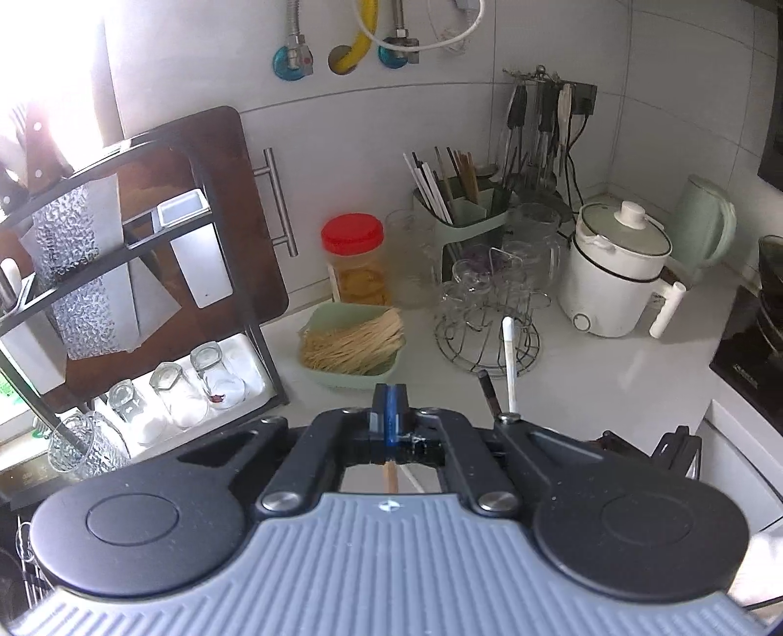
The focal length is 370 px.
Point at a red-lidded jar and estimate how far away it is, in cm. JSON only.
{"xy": [352, 239], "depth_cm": 50.3}
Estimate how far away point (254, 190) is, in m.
0.430
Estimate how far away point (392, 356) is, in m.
0.477
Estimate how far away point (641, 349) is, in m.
0.534
